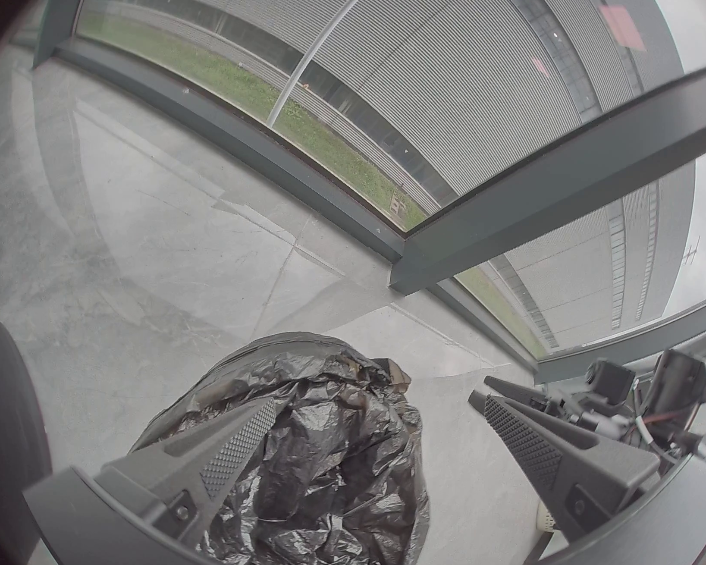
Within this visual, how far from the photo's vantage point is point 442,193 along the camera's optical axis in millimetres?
494

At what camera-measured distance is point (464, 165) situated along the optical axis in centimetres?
41.8

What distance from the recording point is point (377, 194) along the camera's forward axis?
55.2 cm

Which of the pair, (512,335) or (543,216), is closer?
(543,216)

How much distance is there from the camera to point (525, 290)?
679 mm

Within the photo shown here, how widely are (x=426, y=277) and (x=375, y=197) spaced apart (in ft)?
0.814

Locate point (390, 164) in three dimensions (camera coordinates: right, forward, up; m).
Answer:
(0.081, 0.472, 0.272)

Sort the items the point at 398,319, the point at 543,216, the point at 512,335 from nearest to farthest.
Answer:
the point at 543,216, the point at 398,319, the point at 512,335

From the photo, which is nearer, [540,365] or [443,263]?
[443,263]

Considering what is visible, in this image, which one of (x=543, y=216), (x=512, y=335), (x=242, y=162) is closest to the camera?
(x=543, y=216)

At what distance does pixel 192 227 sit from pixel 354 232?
1.126 feet

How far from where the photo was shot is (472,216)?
42.4cm

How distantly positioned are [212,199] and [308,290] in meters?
0.247

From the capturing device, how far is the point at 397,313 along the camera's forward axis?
54.1 centimetres

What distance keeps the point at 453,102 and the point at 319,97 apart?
0.262 metres

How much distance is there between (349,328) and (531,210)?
0.408m

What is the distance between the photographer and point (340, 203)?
49.8 cm

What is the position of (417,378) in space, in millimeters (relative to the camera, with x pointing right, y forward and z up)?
(154, 501, -235)

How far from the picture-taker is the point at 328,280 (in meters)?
0.456

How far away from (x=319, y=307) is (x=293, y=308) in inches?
2.07

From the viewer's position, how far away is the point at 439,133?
0.378m

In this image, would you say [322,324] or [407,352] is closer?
[322,324]

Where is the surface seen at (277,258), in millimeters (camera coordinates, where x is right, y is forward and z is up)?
(-141, 405, 45)
